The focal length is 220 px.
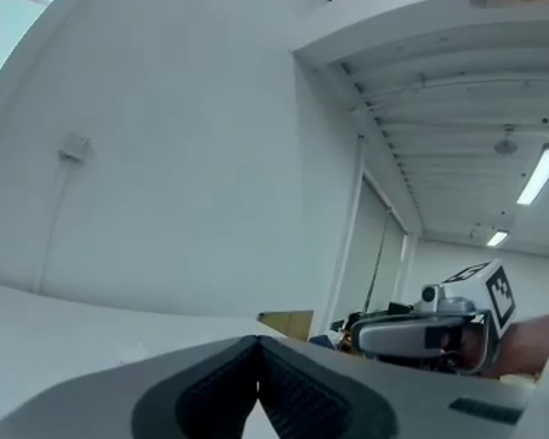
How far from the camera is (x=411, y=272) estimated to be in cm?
376.8

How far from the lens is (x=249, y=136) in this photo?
40.47 inches

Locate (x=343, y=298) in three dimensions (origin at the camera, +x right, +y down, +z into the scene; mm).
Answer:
(770, 867, 2289)

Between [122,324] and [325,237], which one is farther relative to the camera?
[325,237]

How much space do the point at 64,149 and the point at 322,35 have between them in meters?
1.42

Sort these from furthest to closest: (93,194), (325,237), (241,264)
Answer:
(325,237), (241,264), (93,194)

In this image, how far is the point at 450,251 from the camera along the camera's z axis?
3.49 metres

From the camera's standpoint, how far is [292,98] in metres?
1.24

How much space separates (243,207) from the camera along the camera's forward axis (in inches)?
40.49

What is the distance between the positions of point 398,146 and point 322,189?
132.4 centimetres

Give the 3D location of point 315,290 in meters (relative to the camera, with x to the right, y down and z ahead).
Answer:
(0.307, 0.524, 1.543)

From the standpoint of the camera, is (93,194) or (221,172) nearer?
(93,194)

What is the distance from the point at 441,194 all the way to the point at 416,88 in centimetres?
193.5

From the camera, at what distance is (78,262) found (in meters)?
0.55

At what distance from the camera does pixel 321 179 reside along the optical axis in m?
1.49

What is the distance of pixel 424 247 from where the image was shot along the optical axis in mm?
3778

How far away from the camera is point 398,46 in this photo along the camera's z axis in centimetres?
117.7

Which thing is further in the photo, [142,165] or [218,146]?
[218,146]

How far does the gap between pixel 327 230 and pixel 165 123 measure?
1.25m

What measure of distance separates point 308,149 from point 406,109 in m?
1.08

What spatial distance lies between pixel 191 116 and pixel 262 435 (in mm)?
1004

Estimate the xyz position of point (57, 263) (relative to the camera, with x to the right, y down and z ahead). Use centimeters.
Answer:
(-68.9, 13.2, 49.7)

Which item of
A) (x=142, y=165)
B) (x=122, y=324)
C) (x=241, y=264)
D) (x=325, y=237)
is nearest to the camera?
(x=122, y=324)
